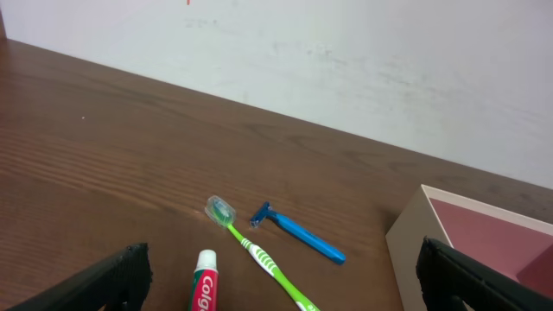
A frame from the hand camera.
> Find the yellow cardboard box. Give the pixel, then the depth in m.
This photo doesn't show any yellow cardboard box.
> Could you estimate how far the white wall near (x=346, y=60) is from the camera? Round it. Tell me briefly.
0.55 m.
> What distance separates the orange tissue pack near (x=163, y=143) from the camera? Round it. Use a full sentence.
This image doesn't seem to have an orange tissue pack in it.
> What's the difference between how far the surface at (x=296, y=22) is and how far the surface at (x=244, y=215) is from the camera? Round it. Tell me briefly.
That's about 0.18 m.
> Could you estimate how far the surface at (x=73, y=249) is from the camera? Round it. Tell me briefly.
It's roughly 0.25 m from the lens.
